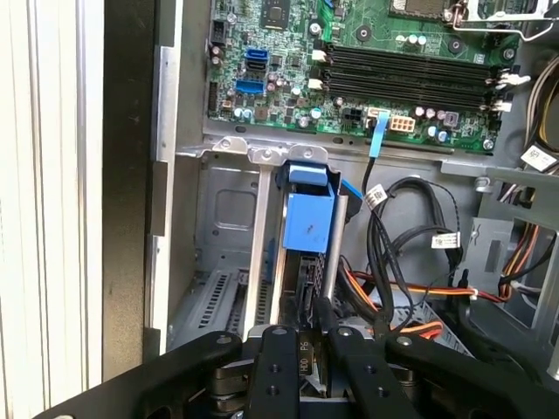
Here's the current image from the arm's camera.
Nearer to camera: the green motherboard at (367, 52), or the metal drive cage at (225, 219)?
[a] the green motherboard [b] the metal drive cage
[a]

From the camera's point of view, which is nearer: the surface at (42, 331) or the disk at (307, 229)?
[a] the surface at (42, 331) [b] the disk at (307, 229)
[b]

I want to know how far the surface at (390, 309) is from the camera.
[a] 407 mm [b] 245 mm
[b]

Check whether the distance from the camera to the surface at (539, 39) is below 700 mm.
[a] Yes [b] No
[a]

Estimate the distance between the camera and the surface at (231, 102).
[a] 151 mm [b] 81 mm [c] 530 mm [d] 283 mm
[d]

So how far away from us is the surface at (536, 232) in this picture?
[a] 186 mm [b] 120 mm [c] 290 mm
[c]

